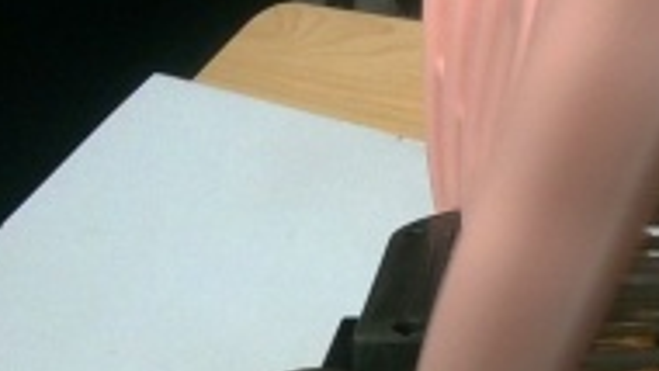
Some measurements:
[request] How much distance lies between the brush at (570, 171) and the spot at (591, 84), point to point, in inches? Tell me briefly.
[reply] That's roughly 0.2 in.
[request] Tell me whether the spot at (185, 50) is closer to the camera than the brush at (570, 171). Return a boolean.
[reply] False
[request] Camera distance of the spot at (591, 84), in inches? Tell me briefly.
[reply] The spot at (591, 84) sits about 1.6 in away.
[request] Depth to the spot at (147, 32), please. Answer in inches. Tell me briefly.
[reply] I'd estimate 53.3 in.
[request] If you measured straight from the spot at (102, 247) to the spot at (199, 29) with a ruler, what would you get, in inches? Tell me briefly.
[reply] I'd say 41.9 in.
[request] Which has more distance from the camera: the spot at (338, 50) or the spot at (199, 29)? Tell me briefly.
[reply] The more distant is the spot at (199, 29).
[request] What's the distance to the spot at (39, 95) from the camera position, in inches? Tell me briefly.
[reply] About 50.2 in from the camera.
